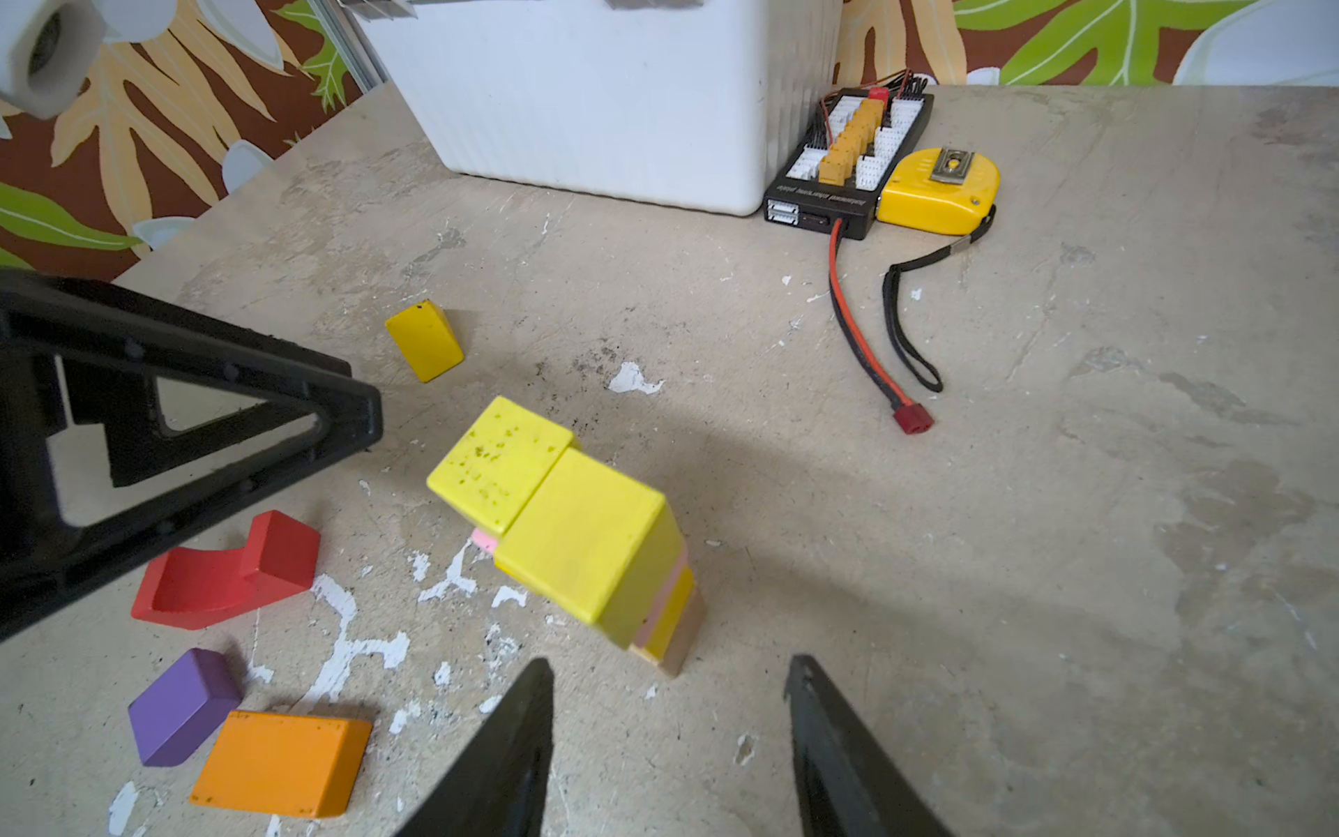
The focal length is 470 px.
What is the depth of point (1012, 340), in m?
0.234
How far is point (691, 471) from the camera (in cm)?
22.8
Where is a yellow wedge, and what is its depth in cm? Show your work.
Position in the image: (426, 340)
Opposite edges: (402, 354), (451, 326)
Apparent size = √((451 - 402)² + (354 - 326)²) = 56 px
Physical size ≈ 3.4 cm
Distance = focal length × physical size / apparent size = 470 × 3.4 / 56 = 28.5 cm
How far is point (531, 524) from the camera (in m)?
0.109
